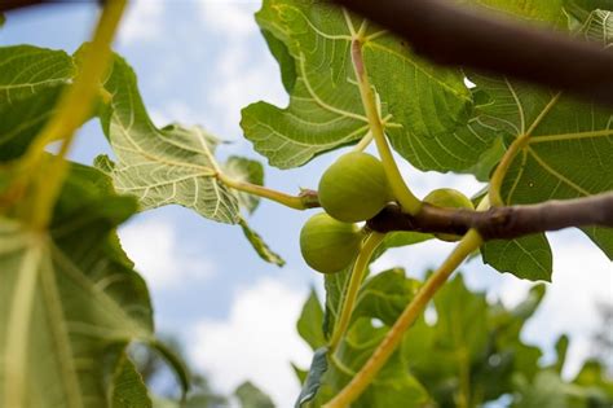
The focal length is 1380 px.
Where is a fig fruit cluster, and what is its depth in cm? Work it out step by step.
Pixel: (344, 210)
Edge pixels: (316, 270), (370, 154)
Size in the image = √((370 − 316)² + (270 − 154)²) = 128 px
Actual size ≈ 6.0 cm
Depth = focal length × actual size ÷ size in the image = 1380 × 6.0 ÷ 128 = 64.7 cm
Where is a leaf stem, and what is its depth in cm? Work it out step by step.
Pixel: (380, 134)
Edge pixels: (352, 42), (411, 214)
Size in the image = √((411 − 352)² + (214 − 42)²) = 182 px
Actual size ≈ 8.5 cm
Depth = focal length × actual size ÷ size in the image = 1380 × 8.5 ÷ 182 = 64.5 cm
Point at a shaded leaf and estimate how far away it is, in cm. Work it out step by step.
Pixel: (162, 156)
Edge pixels: (105, 83), (229, 223)
Size in the image = √((229 − 105)² + (223 − 83)²) = 187 px
Actual size ≈ 11.6 cm
Depth = focal length × actual size ÷ size in the image = 1380 × 11.6 ÷ 187 = 85.6 cm
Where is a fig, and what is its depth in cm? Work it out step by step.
Pixel: (354, 188)
Edge pixels: (327, 213), (380, 162)
Size in the image = √((380 − 327)² + (213 − 162)²) = 74 px
Actual size ≈ 3.4 cm
Depth = focal length × actual size ÷ size in the image = 1380 × 3.4 ÷ 74 = 63.4 cm
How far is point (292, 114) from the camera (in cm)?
85.3
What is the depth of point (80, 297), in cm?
52.6
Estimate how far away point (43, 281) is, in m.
0.514
